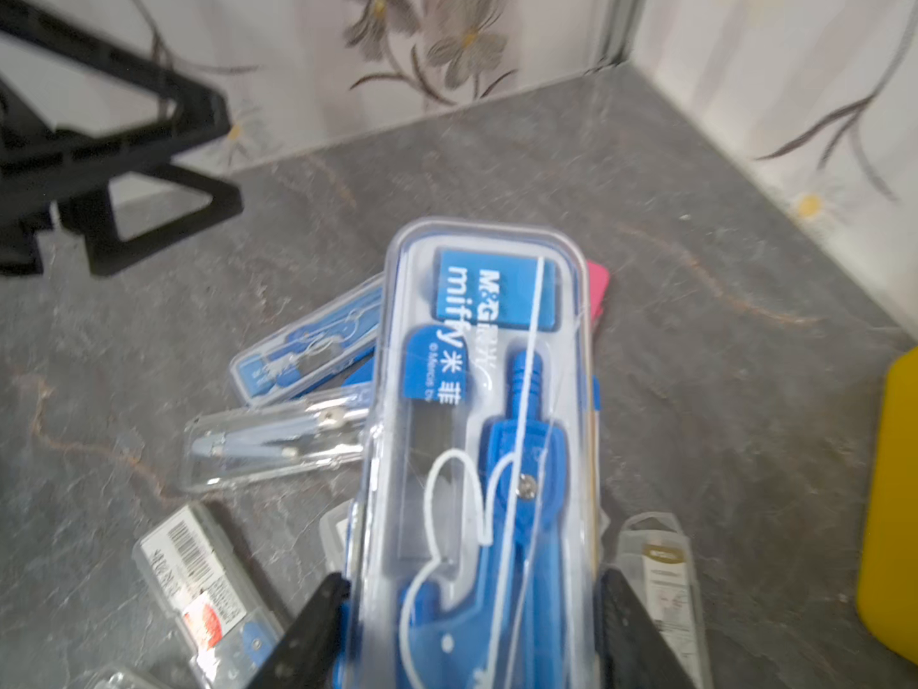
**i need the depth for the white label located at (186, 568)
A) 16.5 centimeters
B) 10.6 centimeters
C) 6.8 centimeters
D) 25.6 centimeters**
D

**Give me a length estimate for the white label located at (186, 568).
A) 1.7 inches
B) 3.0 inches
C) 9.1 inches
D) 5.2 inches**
B

